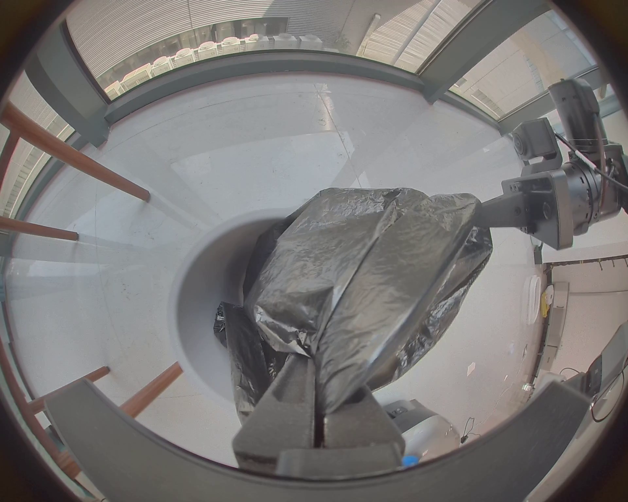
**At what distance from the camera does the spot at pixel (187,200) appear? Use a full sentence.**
The distance from the camera to the spot at pixel (187,200) is 0.347 metres.

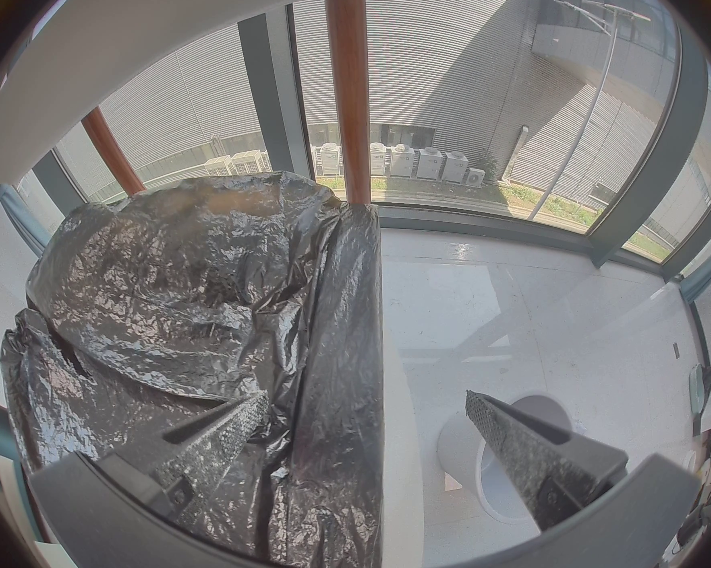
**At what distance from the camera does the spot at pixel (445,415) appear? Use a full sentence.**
The distance from the camera to the spot at pixel (445,415) is 0.448 metres.

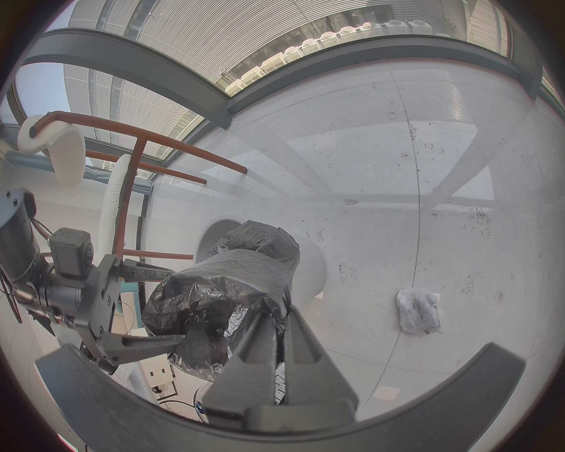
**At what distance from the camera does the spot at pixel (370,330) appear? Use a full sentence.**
The distance from the camera to the spot at pixel (370,330) is 0.289 metres.

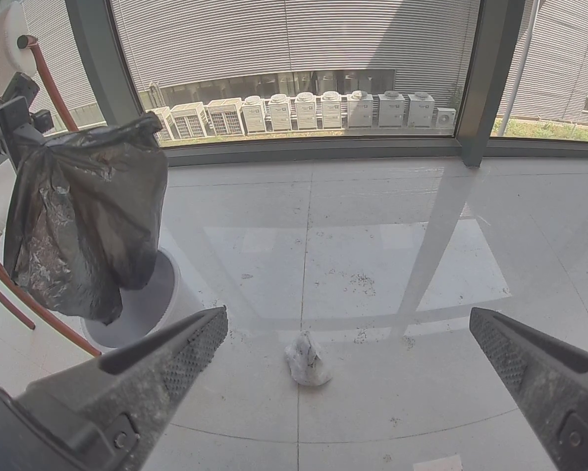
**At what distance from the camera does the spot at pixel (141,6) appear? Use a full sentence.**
The distance from the camera to the spot at pixel (141,6) is 0.696 metres.

